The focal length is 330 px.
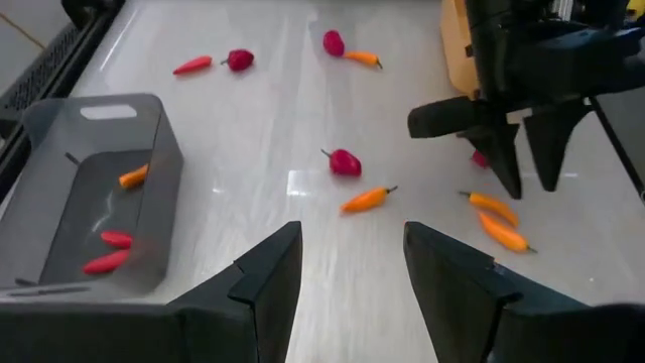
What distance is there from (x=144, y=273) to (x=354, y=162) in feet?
0.759

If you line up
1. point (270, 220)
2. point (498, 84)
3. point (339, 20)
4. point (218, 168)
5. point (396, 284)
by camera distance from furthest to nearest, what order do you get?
point (339, 20)
point (218, 168)
point (270, 220)
point (396, 284)
point (498, 84)

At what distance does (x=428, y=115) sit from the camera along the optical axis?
0.848 feet

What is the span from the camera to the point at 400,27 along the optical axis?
53.0 cm

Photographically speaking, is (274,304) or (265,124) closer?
(274,304)

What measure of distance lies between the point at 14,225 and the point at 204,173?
0.176m

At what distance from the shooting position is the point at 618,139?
1.330ft

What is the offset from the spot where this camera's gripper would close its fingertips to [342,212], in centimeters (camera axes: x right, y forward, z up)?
(0.8, 24.7, -1.1)

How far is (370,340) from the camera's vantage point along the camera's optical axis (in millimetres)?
291

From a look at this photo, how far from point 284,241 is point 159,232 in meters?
0.271

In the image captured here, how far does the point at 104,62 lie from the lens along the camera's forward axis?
489mm

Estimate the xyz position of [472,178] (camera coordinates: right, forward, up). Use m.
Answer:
(0.170, 0.378, 0.007)

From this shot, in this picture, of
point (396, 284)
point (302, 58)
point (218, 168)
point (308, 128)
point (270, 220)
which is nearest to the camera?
point (396, 284)

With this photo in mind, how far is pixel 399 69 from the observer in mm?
477

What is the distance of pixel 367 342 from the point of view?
0.953ft

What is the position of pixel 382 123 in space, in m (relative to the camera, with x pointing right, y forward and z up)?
(0.074, 0.423, 0.079)

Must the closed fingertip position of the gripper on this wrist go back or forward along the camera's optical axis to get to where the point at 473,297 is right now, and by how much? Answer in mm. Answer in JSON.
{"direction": "back", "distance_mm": 42}

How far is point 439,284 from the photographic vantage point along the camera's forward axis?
82 mm

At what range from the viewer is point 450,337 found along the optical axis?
0.078 m

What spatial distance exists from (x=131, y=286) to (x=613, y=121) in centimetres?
58.7

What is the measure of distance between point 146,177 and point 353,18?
1.404ft

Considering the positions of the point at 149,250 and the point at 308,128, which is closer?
the point at 149,250

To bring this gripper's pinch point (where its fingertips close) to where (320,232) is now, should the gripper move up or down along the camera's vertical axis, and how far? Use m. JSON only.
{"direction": "down", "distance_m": 0.031}

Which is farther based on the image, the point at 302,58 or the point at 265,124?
the point at 302,58

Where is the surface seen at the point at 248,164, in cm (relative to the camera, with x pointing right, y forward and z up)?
(-9.2, 39.0, 2.4)

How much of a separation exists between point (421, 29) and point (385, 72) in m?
0.124

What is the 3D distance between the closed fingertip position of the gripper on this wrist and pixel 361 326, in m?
0.219
